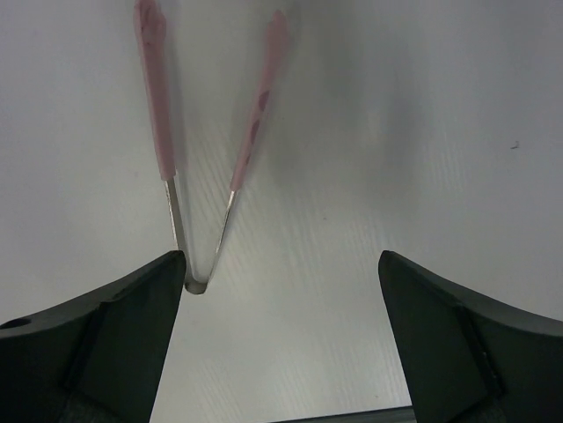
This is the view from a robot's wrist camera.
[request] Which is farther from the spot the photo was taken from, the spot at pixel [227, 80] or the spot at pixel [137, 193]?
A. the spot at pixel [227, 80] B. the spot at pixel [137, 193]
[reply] B.
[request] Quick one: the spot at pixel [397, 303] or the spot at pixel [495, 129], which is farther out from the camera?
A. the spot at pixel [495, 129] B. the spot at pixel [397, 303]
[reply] A.
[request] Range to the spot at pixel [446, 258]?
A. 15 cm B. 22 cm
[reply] B.
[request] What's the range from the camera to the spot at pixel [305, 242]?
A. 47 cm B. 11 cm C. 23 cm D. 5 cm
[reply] C.
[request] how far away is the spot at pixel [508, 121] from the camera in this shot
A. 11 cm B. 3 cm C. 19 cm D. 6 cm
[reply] C.
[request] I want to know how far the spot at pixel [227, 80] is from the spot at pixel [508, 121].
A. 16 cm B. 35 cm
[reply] A.
